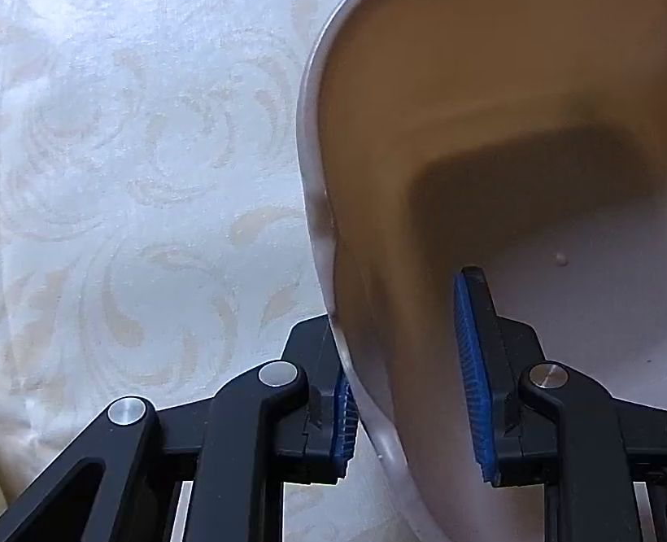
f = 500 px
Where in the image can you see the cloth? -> (105, 79)
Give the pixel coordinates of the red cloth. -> not in frame
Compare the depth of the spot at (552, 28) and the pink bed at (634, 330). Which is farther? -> no pink bed visible
